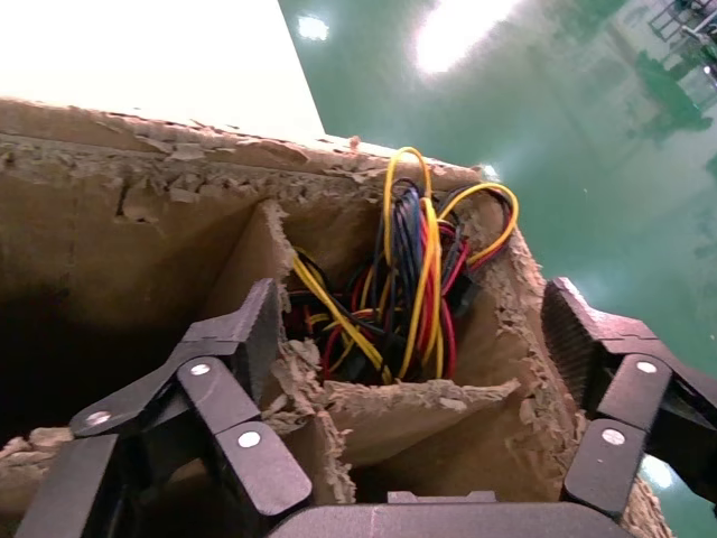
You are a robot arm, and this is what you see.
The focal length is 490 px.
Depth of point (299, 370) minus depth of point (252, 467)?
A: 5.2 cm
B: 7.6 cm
B
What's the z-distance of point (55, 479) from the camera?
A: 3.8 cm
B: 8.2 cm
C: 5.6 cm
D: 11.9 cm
B
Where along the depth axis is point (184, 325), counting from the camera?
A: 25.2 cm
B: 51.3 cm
A
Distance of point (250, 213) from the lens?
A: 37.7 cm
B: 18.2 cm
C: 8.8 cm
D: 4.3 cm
B
